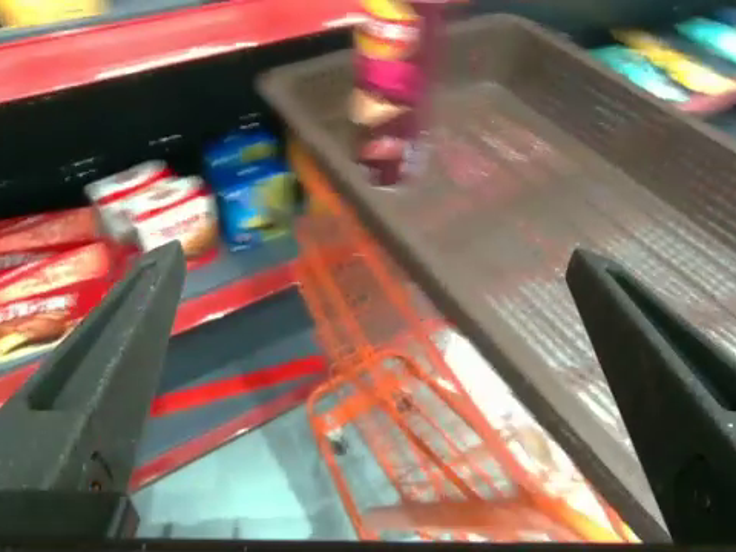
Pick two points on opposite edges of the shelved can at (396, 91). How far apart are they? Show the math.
True size: about 6.5 cm
Endpoints: (354, 89), (427, 93)
Size in the image = sqrt((427 - 354)^2 + (93 - 89)^2) = 73 px
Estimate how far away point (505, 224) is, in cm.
49.8
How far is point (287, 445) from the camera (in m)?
1.064
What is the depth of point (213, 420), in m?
1.040
